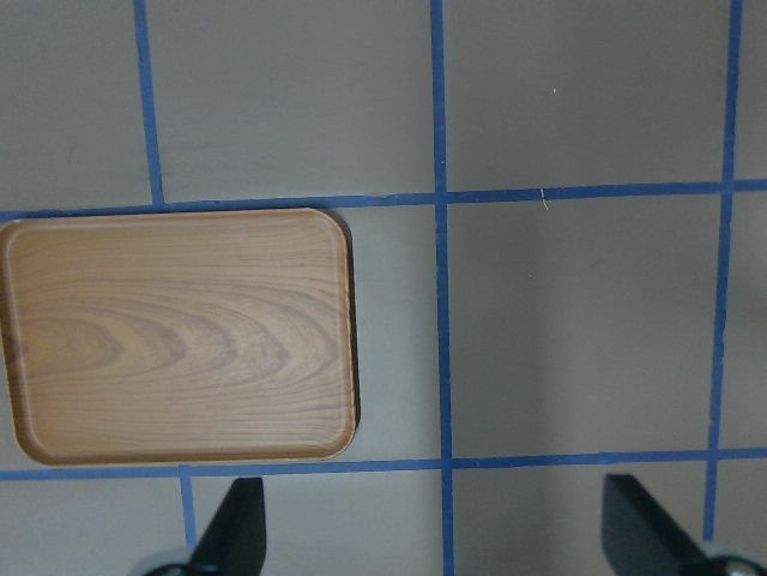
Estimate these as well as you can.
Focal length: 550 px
how far the tray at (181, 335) from gripper fingers
Answer in a sentence. The tray sits 0.388m from the gripper's fingertips.
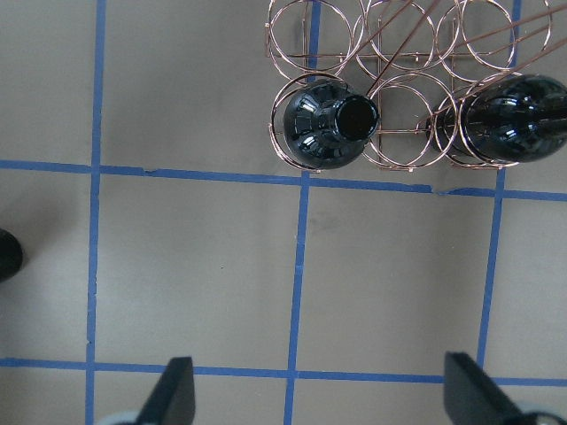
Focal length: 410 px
how far the basket at (398, 54) from gripper fingers
Answer in a sentence. The basket at (398, 54) sits 0.406m from the gripper's fingertips.
